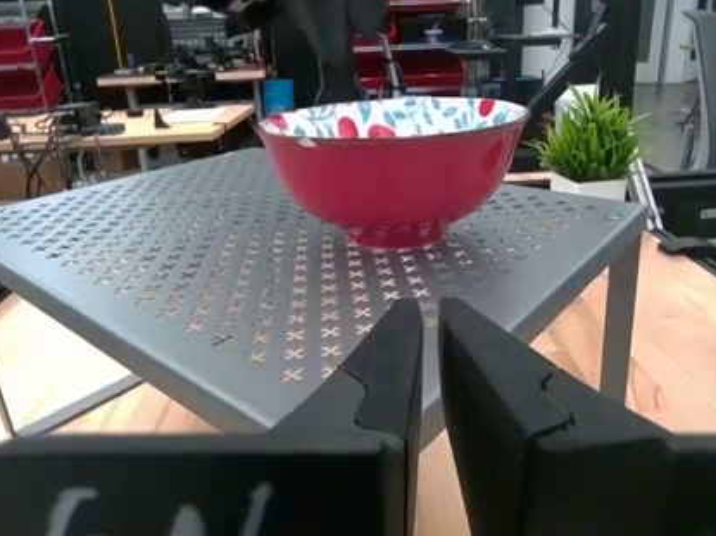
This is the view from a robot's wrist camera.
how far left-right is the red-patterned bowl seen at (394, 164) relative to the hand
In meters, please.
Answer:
left by 0.006
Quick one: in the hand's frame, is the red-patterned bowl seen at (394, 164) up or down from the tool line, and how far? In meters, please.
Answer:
up by 0.008
